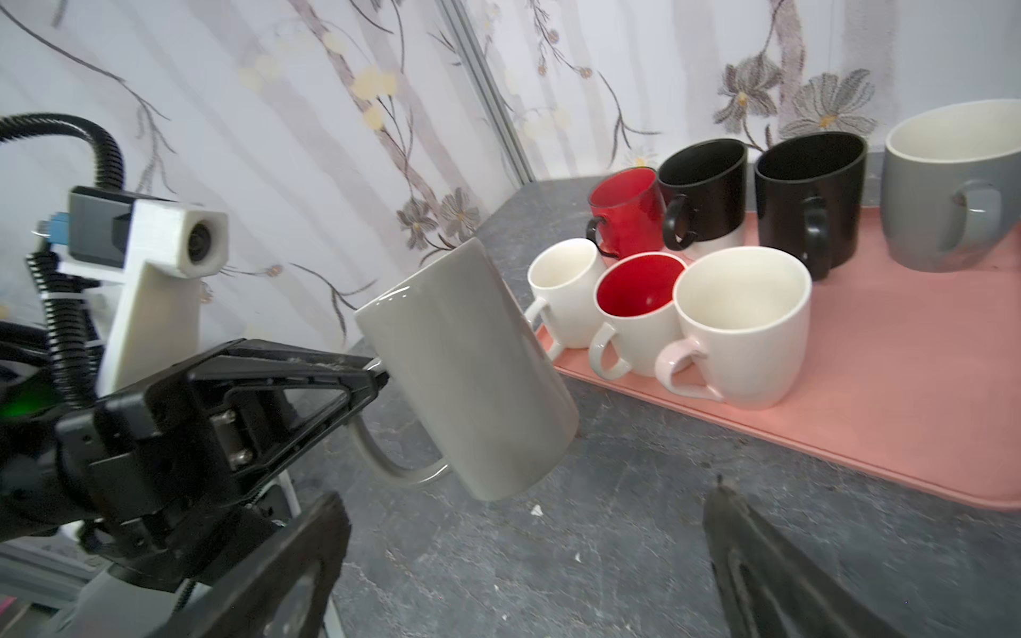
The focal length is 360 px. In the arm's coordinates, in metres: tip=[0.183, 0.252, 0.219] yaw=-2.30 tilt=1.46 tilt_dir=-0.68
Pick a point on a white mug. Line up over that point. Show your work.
White mug: pixel (742, 293)
Going straight down, the gripper lands: below the picture
Offset right in the picture ≈ 0.131 m
Offset up in the picture ≈ 0.185 m
Picture right, in the arm's axes = (cos(yaw), sin(yaw)) = (cos(-2.30), sin(-2.30)) = (-0.666, -0.746)
Picture up, in the arm's axes = (-sin(yaw), cos(yaw)) = (0.746, -0.666)
Move = offset right × picture right + offset up × picture up = 0.131 × (-0.666, -0.746) + 0.185 × (0.746, -0.666) = (0.051, -0.221) m
Goal = tip + move = (0.183, 0.252) + (0.051, -0.221) = (0.234, 0.031) m
Length of the move = √(0.051² + (-0.221)²) = 0.227 m
Lined up before moving (within 0.02 m)? 0.227 ≥ 0.02, so no
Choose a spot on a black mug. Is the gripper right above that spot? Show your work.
Black mug: pixel (792, 216)
Going straight down, the gripper lands: below the picture
Offset right in the picture ≈ 0.210 m
Offset up in the picture ≈ 0.257 m
Picture right, in the arm's axes = (cos(yaw), sin(yaw)) = (cos(-2.30), sin(-2.30)) = (-0.666, -0.746)
Picture up, in the arm's axes = (-sin(yaw), cos(yaw)) = (0.746, -0.666)
Move = offset right × picture right + offset up × picture up = 0.210 × (-0.666, -0.746) + 0.257 × (0.746, -0.666) = (0.052, -0.328) m
Goal = tip + move = (0.183, 0.252) + (0.052, -0.328) = (0.235, -0.076) m
Length of the move = √(0.052² + (-0.328)²) = 0.332 m
Lined up (within 0.02 m)? 0.332 ≥ 0.02, so no
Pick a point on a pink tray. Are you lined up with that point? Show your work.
Pink tray: pixel (902, 404)
Going straight down, the gripper lands: below the picture
Offset right in the picture ≈ 0.191 m
Offset up in the picture ≈ 0.115 m
Picture right, in the arm's axes = (cos(yaw), sin(yaw)) = (cos(-2.30), sin(-2.30)) = (-0.666, -0.746)
Picture up, in the arm's axes = (-sin(yaw), cos(yaw)) = (0.746, -0.666)
Move = offset right × picture right + offset up × picture up = 0.191 × (-0.666, -0.746) + 0.115 × (0.746, -0.666) = (-0.041, -0.219) m
Goal = tip + move = (0.183, 0.252) + (-0.041, -0.219) = (0.142, 0.033) m
Length of the move = √((-0.041)² + (-0.219)²) = 0.223 m
Lined up (within 0.02 m)? 0.223 ≥ 0.02, so no
